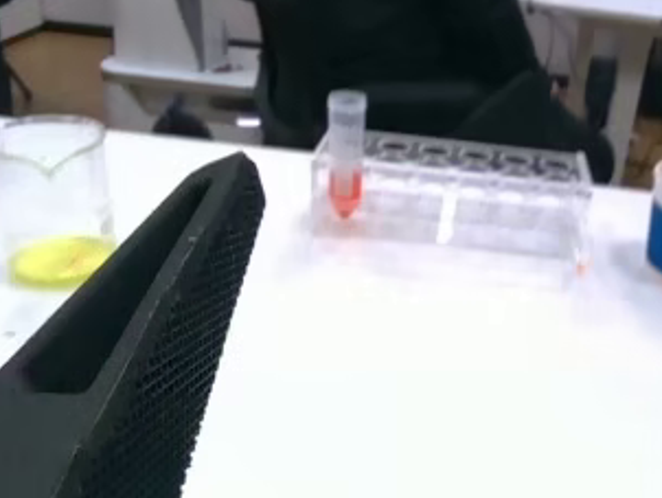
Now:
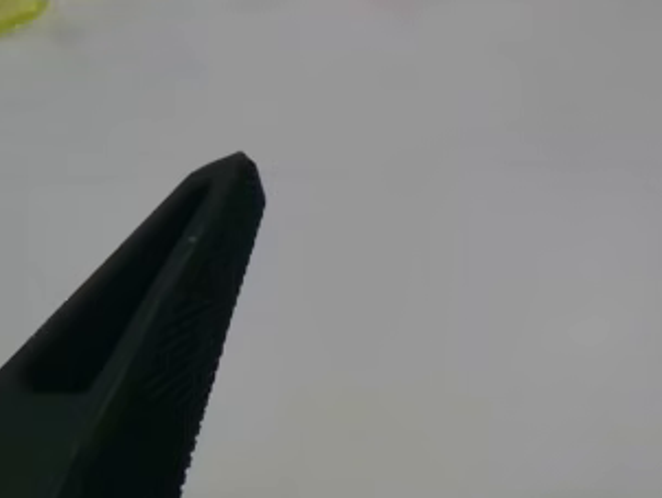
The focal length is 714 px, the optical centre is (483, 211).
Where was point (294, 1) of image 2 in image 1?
[314, 277]
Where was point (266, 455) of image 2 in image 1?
out of view
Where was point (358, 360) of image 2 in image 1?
out of view
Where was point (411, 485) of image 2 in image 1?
out of view
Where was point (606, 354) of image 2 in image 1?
out of view
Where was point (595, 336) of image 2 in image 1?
out of view
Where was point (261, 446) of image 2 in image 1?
out of view
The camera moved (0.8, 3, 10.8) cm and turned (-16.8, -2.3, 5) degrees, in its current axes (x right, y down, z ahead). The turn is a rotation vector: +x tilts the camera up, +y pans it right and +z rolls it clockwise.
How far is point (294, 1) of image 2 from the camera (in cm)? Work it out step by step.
Match in image 1: (314, 277)
Lens distortion: small
Without the rotation = (314, 277) rotated by (16.8, 2.3, -5) degrees = (339, 80)
Disparity in y = 80 − 1 = 79 px
Pixels from centre = 80 − 211 = -131 px
Depth = (focal length × move down − pixels from centre × move ahead) ÷ disparity = (714 × 3 − (-131) × 10.8) ÷ 79 = (2142 − (-1414.8)) ÷ 79 = 3556.8 ÷ 79 = 45.0 cm
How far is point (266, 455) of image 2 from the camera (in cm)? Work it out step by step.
Match in image 1: out of view, so can't triangulate
Estimated depth ≈ 23.7 cm
